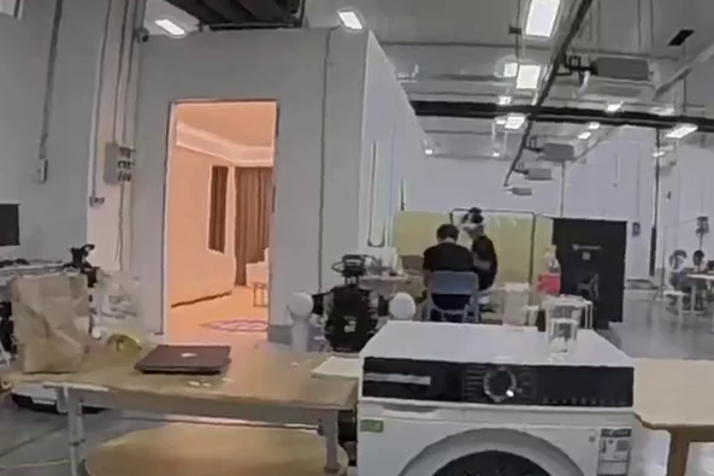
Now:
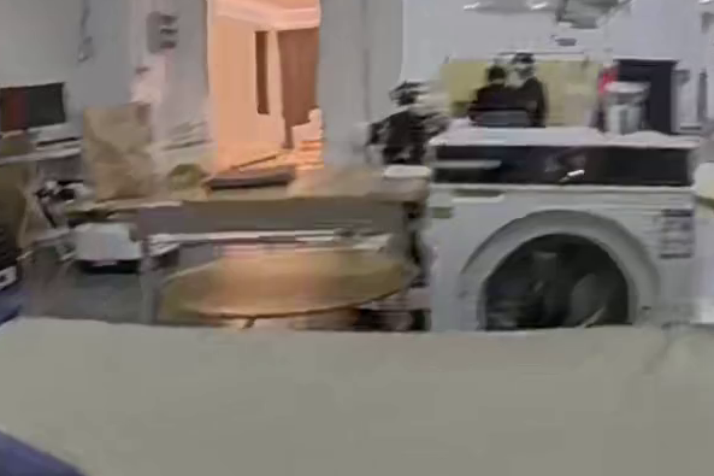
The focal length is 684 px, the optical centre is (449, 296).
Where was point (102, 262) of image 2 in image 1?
[39, 400]
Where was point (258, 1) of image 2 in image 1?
[218, 136]
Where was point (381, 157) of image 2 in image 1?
[323, 331]
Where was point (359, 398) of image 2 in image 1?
out of view
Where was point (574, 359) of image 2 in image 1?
out of view
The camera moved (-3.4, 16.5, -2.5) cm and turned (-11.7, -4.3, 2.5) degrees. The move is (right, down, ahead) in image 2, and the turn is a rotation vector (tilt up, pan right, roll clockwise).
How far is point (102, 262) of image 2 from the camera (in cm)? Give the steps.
In image 1: (39, 400)
Lens distortion: too large to triangulate
Depth by eye ~ 376.8 cm
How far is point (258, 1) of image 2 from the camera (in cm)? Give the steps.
In image 1: (218, 136)
Lens distortion: too large to triangulate
Depth by eye ~ 616.4 cm
